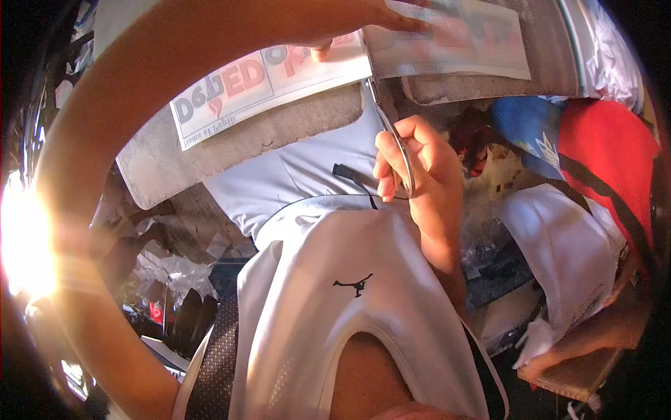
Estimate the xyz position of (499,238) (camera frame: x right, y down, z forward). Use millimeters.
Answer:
(1122, 227, 1169)

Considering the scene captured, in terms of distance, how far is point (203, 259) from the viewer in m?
1.345

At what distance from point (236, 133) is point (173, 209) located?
1376 millimetres

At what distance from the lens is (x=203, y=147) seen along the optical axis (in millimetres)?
225

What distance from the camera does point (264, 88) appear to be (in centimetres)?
19.7

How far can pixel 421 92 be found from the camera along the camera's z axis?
202 mm

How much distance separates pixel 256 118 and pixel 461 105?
3.592 feet

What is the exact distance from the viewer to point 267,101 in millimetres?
204

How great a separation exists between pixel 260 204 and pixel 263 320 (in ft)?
0.989

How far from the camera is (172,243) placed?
4.202 feet

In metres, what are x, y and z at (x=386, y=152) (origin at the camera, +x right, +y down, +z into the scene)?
(0.042, -0.044, 0.175)

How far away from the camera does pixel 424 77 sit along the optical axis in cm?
19.2

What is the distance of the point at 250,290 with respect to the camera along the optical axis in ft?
0.818

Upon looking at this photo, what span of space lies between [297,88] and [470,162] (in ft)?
3.779

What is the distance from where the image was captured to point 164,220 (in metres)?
1.201

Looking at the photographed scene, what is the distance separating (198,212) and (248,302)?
122.5 centimetres

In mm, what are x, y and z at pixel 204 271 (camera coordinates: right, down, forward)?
(-1020, 512, 1395)

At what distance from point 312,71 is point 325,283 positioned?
0.248 m
